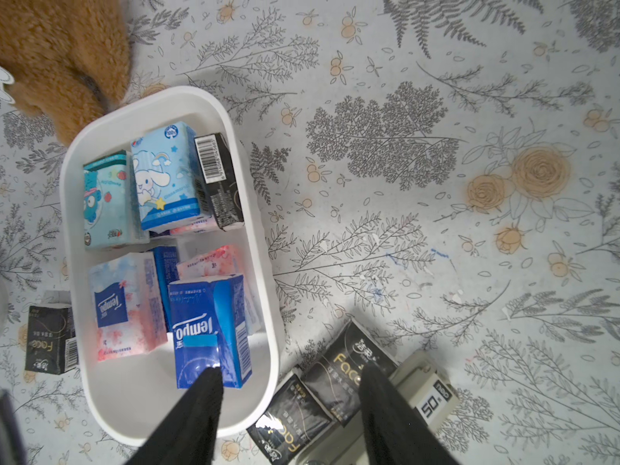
<question>Can the camera see the worktop right now? True or false?</question>
<answer>true</answer>
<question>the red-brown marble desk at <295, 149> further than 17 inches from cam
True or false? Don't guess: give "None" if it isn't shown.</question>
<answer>None</answer>
